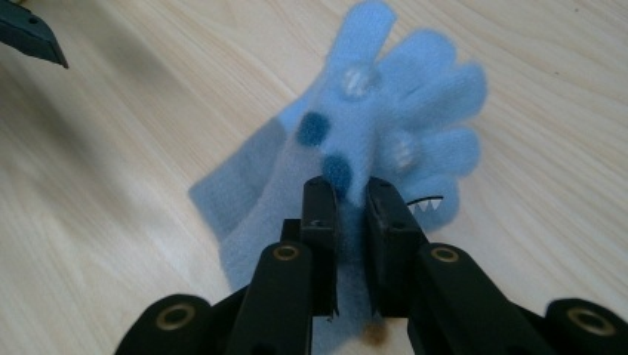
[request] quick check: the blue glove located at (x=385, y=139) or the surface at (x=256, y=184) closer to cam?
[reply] In this photo, of the blue glove located at (x=385, y=139) and the surface at (x=256, y=184), the one closer to the camera is the blue glove located at (x=385, y=139).
